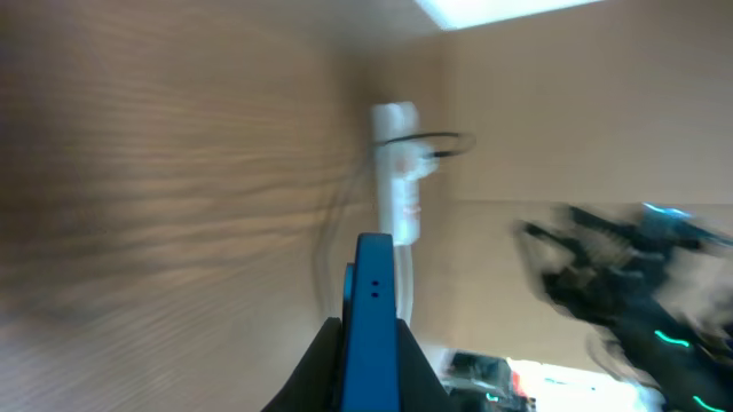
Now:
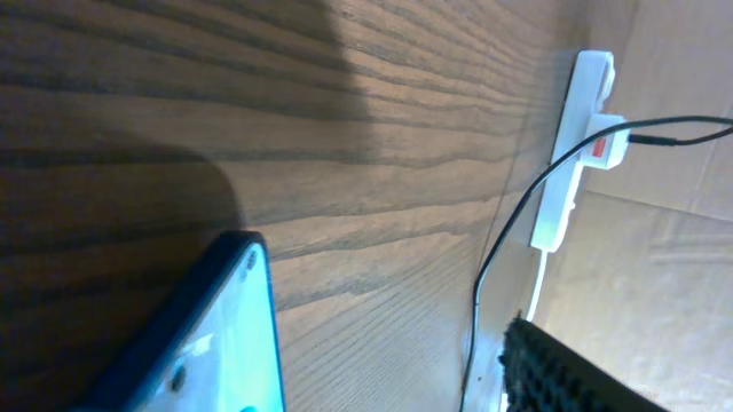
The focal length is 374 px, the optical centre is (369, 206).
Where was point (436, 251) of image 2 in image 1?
[271, 246]
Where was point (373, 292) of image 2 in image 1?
[222, 269]
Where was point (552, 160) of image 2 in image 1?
[380, 180]
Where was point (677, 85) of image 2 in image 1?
[484, 110]
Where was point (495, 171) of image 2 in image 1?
[312, 193]
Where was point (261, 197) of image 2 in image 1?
[134, 217]
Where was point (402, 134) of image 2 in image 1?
[216, 180]
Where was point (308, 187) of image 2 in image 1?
[159, 211]
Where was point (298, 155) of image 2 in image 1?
[150, 197]
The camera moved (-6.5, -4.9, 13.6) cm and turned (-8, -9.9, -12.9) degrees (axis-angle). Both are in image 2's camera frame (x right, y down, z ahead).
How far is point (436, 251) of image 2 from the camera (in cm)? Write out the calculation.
Same point in image 1: (271, 246)
Lens distortion: small
With the camera's turn undone = (271, 246) rotated by (8, 9.9, 12.9) degrees = (337, 178)
Shift in x = 337 - 436 = -99 px
Pixels from centre = 337 - 369 = -32 px
Depth = (focal length * move right - pixels from centre * move ahead) / shift = (374 * (-6.5) - (-32) * 13.6) / (-99) = (-2431 - (-435.2)) / (-99) = -1995.8 / (-99) = 20.2 cm
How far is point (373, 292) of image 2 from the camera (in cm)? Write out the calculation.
Same point in image 1: (222, 269)
Lens distortion: small
With the camera's turn undone = (222, 269) rotated by (8, 9.9, 12.9) degrees = (289, 189)
Shift in y = 189 - 292 = -103 px
Pixels from centre = 189 - 206 = -17 px
Depth = (focal length * move down - pixels from centre * move ahead) / shift = (374 * (-4.9) - (-17) * 13.6) / (-103) = (-1832.6 - (-231.2)) / (-103) = -1601.4 / (-103) = 15.5 cm
